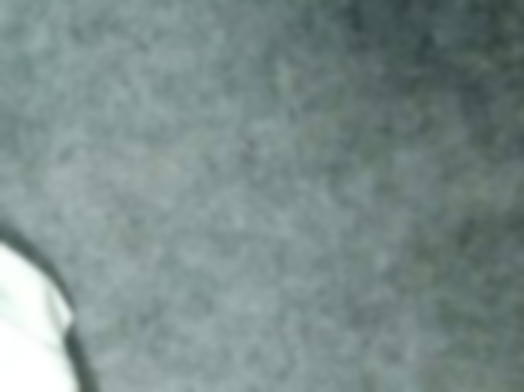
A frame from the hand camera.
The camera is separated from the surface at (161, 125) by 0.224 meters.
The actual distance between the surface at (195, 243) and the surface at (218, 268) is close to 0.010 meters.
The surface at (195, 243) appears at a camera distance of 0.227 meters.
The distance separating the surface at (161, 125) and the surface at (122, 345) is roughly 0.064 meters.
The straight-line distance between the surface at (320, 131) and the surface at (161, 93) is 0.044 meters.
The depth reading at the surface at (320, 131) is 0.222 meters.
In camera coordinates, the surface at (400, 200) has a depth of 0.223 meters.
